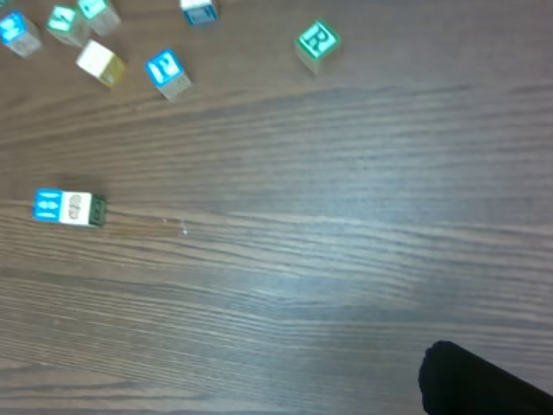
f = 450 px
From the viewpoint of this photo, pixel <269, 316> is 399 millimeters away.
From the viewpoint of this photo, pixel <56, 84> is 464 millimeters away.
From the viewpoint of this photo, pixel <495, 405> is 79 millimeters away.
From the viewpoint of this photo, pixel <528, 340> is 373 millimeters away.
